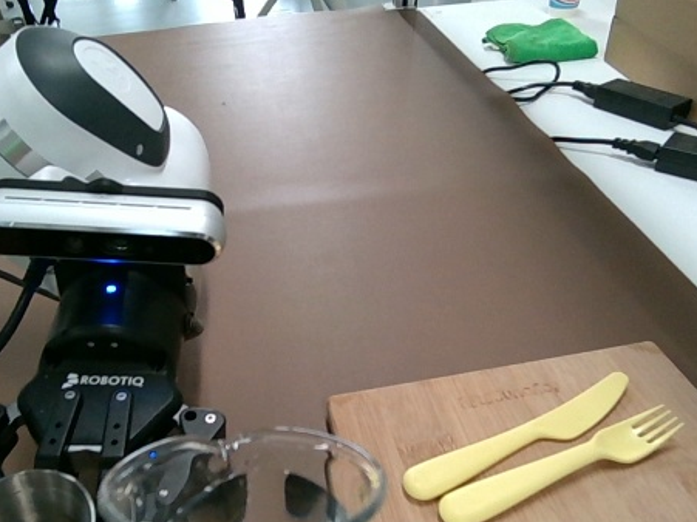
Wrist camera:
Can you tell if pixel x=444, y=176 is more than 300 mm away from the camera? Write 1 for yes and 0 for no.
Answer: 1
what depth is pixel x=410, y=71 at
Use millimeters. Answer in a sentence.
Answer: In camera coordinates, pixel x=410, y=71 has a depth of 965 mm.
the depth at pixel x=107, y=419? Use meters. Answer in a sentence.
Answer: The distance between the lens and pixel x=107, y=419 is 0.257 m.
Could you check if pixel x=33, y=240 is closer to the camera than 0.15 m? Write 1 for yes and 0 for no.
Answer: 0
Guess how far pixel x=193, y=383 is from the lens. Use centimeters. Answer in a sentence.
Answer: Pixel x=193, y=383 appears at a camera distance of 43.6 cm.
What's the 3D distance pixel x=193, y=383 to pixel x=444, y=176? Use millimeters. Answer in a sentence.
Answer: The actual distance between pixel x=193, y=383 and pixel x=444, y=176 is close to 379 mm.
